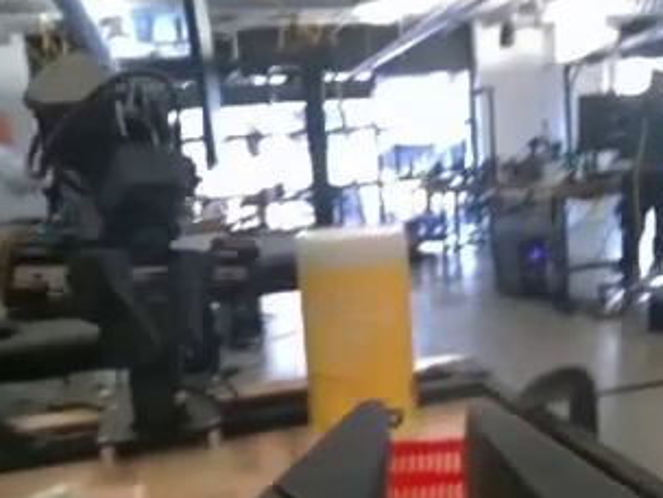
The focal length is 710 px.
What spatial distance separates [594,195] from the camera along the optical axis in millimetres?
4575

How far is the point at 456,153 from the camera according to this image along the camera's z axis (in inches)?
190.72

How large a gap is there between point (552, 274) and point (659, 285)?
2.253ft

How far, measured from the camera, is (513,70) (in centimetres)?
486.1

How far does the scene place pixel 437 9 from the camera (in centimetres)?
482.3

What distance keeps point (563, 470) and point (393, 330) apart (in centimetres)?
58.4

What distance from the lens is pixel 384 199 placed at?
15.947 feet

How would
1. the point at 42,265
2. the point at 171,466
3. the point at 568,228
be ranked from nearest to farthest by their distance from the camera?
the point at 42,265, the point at 171,466, the point at 568,228

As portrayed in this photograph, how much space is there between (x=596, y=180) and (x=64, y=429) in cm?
432.8

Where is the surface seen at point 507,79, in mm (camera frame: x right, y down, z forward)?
(1199, -1142, 4864)

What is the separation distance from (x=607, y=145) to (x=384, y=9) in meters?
1.71

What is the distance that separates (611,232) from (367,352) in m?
4.39

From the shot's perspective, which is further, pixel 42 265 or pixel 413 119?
pixel 413 119

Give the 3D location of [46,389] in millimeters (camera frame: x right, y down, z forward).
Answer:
(-382, 191, 965)

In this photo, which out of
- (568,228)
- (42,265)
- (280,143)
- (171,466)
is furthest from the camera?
(568,228)

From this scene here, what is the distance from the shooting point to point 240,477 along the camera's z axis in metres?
0.64

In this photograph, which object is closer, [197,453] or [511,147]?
[197,453]

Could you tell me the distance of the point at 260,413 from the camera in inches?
30.16

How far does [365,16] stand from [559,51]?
4.384 feet

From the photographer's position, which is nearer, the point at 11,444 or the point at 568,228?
the point at 11,444

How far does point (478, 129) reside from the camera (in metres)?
4.85

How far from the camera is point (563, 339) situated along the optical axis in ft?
12.98

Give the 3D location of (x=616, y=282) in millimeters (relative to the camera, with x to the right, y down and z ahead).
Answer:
(1896, 225, 4614)
